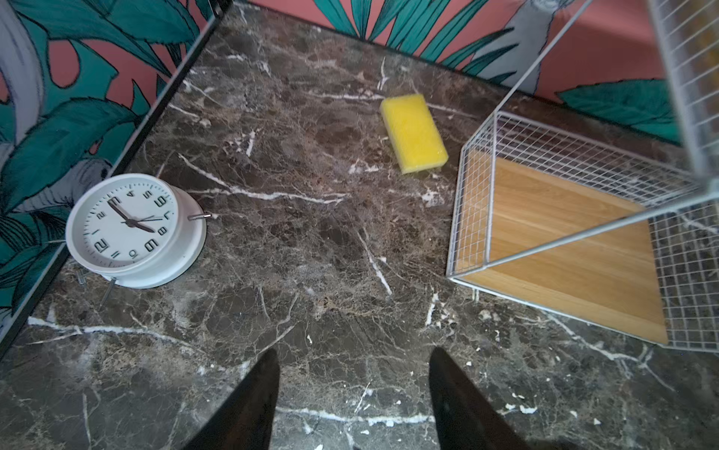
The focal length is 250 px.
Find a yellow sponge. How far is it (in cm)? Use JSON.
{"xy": [414, 135], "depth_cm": 37.1}
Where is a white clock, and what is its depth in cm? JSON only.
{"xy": [131, 230], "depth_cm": 26.1}
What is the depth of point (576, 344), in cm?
32.3
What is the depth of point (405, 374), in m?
0.288
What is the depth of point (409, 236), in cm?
34.2
